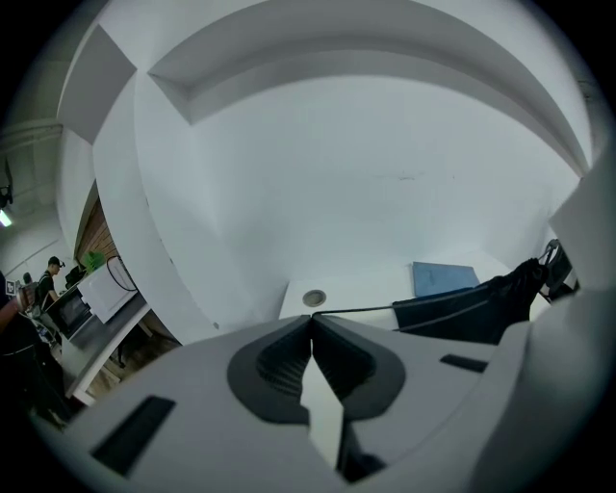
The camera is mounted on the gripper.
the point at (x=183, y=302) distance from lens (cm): 27
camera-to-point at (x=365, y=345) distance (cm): 6
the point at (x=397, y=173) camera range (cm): 28
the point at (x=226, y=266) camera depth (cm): 40
